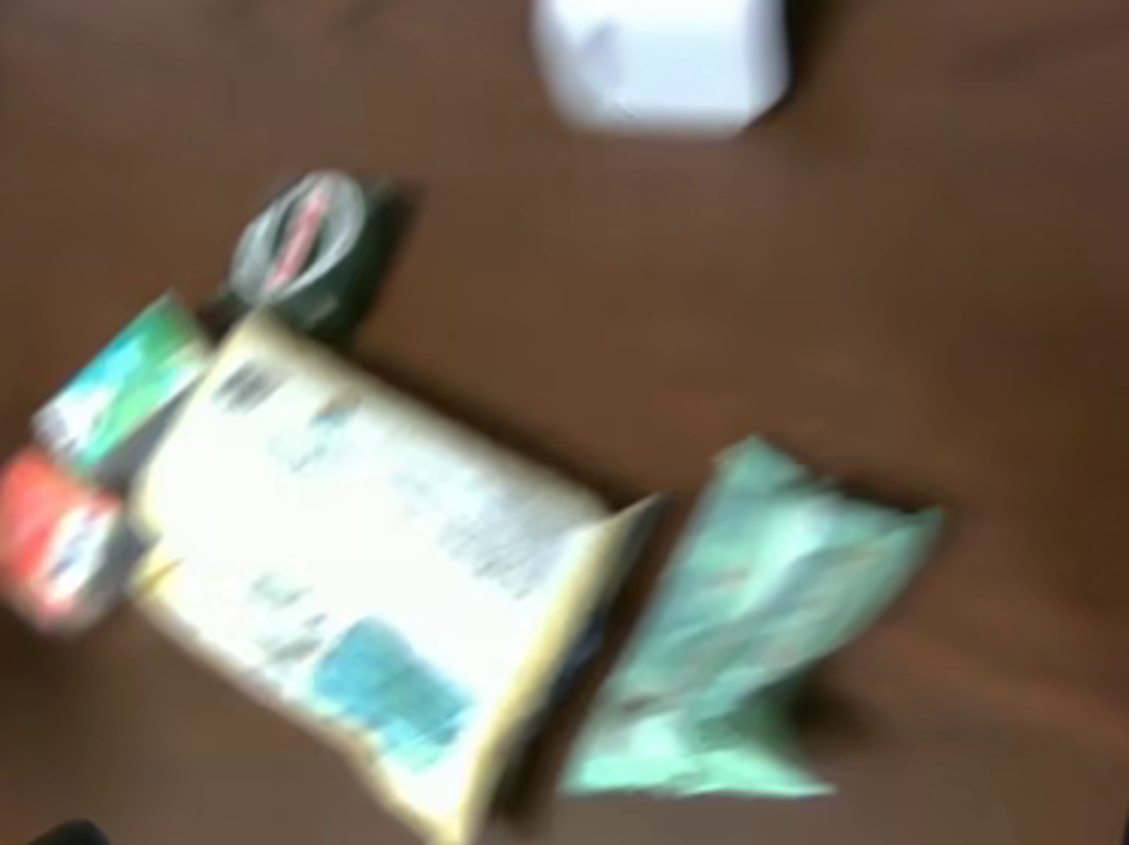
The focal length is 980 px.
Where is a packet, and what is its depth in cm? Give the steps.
Position in the image: (795, 559)
Endpoints: (690, 796), (823, 485)
Size in pixels = sqrt((823 - 690)^2 + (796 - 485)^2) = 338 px
True size ≈ 10.5 cm
Distance from the camera = focal length * true size / size in pixels = 980 * 10.5 / 338 = 30.4 cm
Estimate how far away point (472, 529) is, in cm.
32.8
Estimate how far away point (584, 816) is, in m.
0.326
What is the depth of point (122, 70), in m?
0.530
